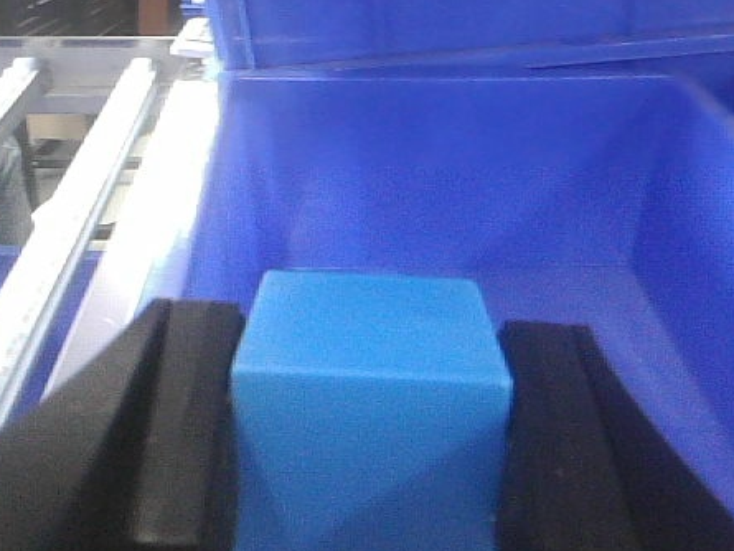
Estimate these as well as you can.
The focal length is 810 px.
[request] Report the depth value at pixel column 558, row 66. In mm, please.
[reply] 614mm
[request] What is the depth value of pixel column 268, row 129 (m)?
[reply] 0.603m
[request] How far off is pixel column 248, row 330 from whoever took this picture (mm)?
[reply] 111mm
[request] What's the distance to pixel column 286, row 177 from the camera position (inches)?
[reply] 24.6in
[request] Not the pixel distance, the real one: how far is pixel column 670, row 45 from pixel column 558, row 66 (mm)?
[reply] 83mm
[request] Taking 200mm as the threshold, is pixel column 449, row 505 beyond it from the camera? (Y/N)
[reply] N
